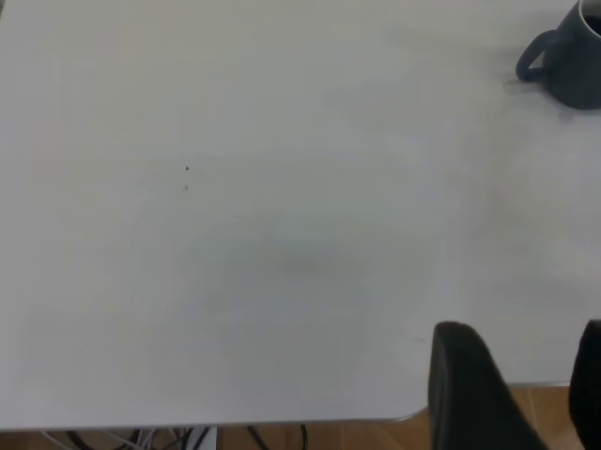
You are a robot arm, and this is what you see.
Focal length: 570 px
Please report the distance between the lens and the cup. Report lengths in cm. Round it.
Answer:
51
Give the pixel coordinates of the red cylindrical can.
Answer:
no red cylindrical can in view
